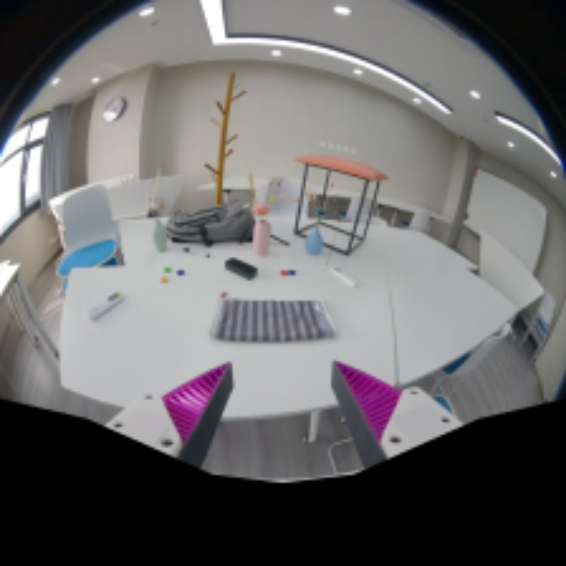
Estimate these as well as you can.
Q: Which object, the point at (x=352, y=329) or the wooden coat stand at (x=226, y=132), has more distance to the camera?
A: The wooden coat stand at (x=226, y=132).
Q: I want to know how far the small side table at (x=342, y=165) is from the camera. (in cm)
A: About 88.5 centimetres.
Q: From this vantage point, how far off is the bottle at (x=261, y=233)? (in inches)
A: About 36.9 inches.
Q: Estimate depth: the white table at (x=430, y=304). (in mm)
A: About 843 millimetres.
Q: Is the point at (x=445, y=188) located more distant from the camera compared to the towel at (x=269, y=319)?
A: Yes.
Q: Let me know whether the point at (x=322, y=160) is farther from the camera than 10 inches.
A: Yes.
